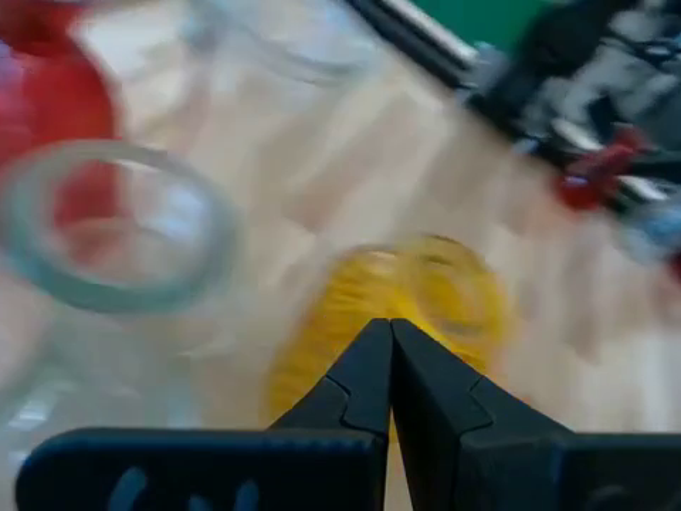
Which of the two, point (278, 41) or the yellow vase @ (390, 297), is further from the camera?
That's point (278, 41).
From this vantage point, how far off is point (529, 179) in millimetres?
Around 553 mm.
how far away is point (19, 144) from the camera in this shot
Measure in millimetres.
Maybe 167 mm.
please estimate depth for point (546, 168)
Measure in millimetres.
It's roughly 593 mm from the lens.
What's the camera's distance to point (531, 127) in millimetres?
Roughly 589 mm.
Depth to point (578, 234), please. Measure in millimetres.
Maybe 525 mm.
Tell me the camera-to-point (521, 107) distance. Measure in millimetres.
Roughly 581 mm.
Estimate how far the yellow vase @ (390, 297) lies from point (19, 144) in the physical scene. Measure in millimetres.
approx 144 mm
